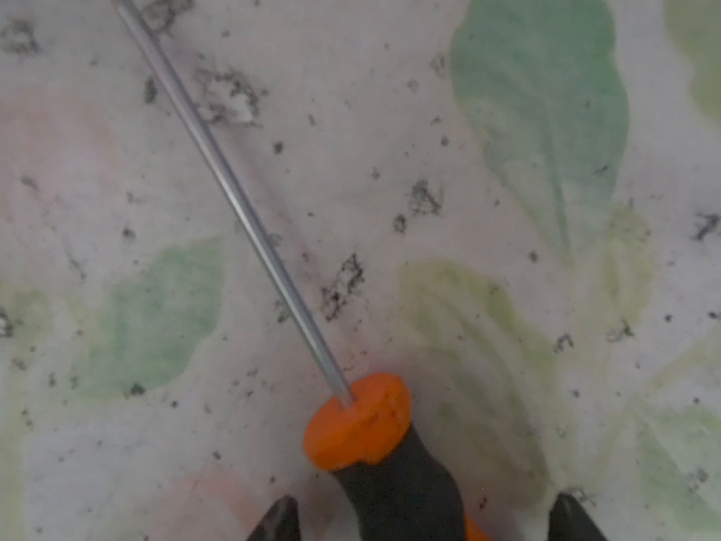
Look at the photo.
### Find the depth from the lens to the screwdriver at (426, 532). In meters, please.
0.085 m or so.

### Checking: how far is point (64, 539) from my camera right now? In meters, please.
About 0.107 m.

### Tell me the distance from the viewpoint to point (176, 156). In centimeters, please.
About 9.1 cm.

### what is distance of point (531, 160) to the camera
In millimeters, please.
I'd estimate 87 mm.

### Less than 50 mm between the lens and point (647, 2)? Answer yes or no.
No

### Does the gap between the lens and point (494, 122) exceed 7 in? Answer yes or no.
No

